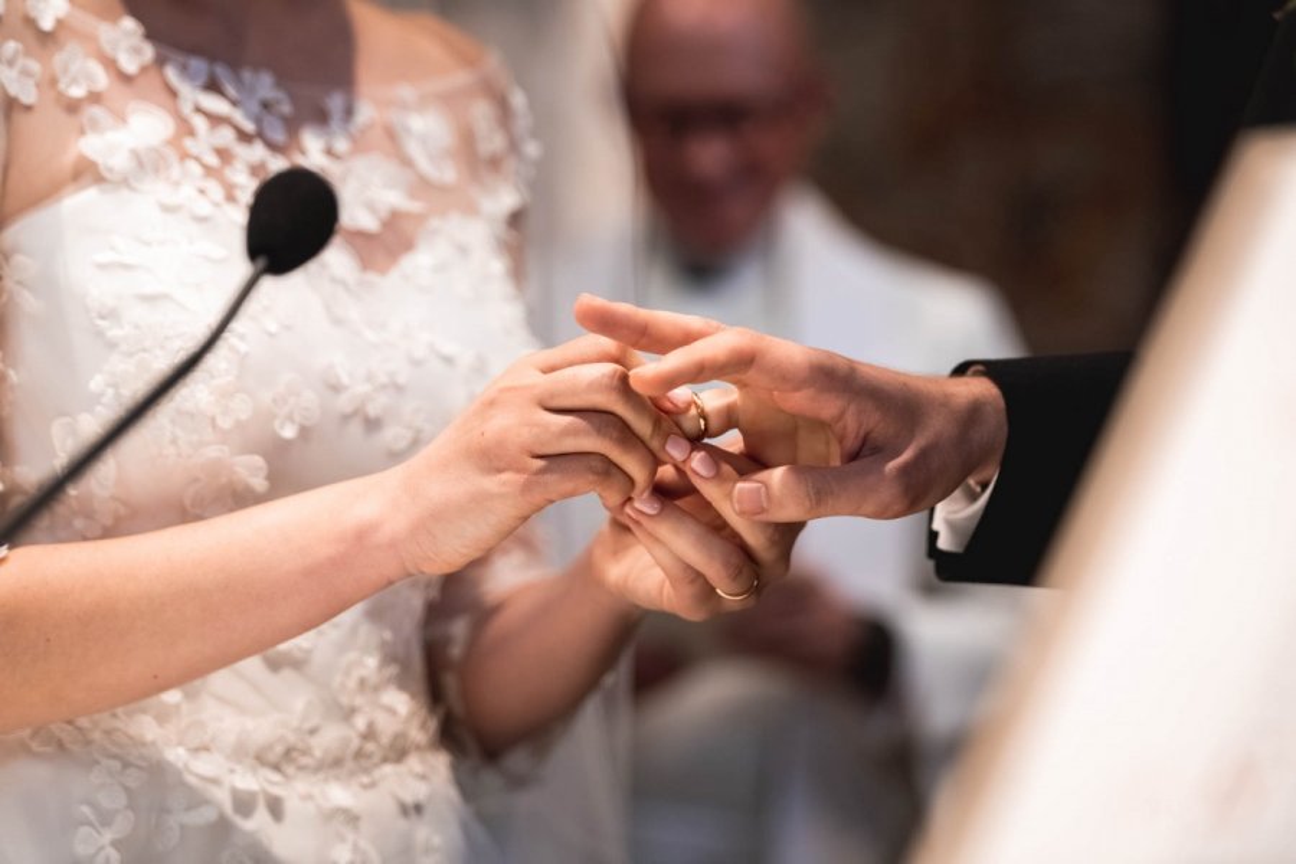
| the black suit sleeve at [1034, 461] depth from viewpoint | 99.0 cm |
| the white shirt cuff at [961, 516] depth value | 100.9 cm |
